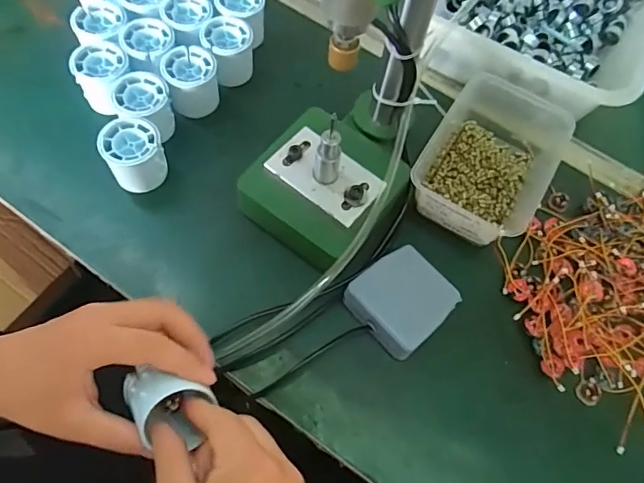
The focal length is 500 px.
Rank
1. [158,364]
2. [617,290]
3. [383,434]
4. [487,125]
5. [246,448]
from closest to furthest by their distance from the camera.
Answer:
[246,448]
[158,364]
[383,434]
[617,290]
[487,125]

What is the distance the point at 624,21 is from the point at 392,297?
0.493 meters

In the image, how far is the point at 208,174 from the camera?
0.510 m

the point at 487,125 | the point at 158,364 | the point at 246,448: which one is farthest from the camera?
the point at 487,125

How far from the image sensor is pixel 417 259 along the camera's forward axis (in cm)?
46.5

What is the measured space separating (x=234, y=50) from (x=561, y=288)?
1.325 feet

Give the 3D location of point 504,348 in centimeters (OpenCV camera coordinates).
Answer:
(16.8, 9.9, 46.0)

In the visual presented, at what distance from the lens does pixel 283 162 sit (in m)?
0.462

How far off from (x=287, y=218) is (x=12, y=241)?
452mm

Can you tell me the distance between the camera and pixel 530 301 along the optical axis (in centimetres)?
46.9

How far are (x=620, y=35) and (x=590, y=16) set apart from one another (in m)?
0.044

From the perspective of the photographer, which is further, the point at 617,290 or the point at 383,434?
the point at 617,290

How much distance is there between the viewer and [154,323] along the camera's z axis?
0.346 meters

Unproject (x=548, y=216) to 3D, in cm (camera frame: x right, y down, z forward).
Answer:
(23.3, -2.5, 51.4)

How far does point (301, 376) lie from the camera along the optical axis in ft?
1.419

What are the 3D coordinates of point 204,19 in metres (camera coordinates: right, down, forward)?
(-0.127, -0.240, 0.539)

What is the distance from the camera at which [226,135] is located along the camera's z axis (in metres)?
0.541

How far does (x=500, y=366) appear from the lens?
1.486 ft

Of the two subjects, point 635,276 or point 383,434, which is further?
point 635,276

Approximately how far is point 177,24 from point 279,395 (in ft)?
1.301

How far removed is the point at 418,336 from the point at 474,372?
0.069 meters

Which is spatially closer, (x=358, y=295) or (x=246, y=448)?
(x=246, y=448)

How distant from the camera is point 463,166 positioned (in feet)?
1.746
